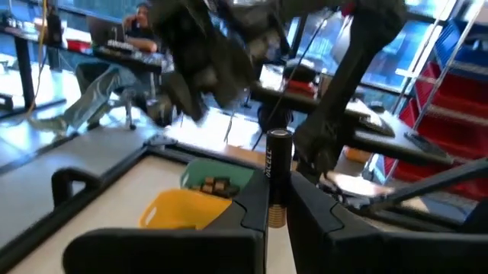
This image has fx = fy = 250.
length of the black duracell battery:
29 mm
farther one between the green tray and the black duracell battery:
the green tray
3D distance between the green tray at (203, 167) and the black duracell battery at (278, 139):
402 mm
